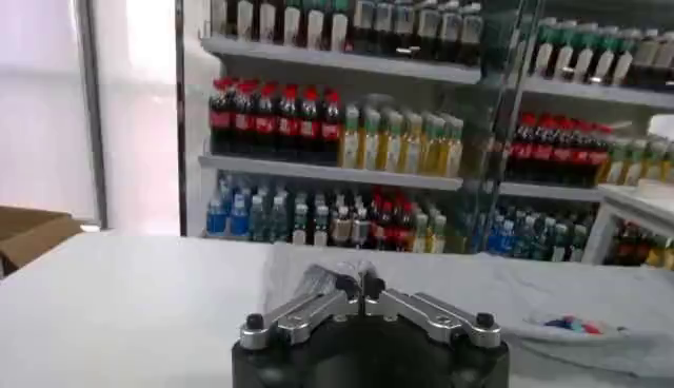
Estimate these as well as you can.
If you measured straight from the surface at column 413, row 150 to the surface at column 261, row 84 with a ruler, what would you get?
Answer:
About 0.57 m
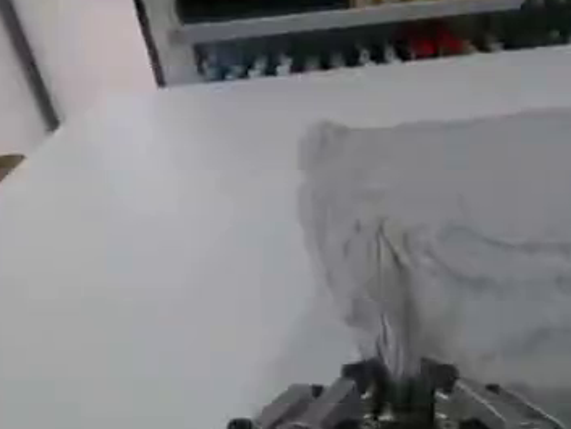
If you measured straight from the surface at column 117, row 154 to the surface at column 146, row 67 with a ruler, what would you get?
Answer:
About 1.66 m
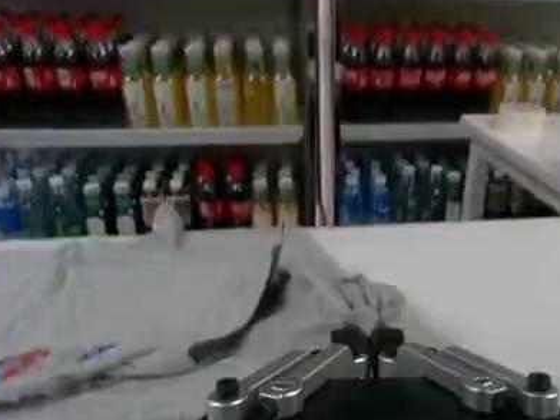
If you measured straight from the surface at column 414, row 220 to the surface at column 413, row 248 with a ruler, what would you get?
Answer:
About 0.90 m
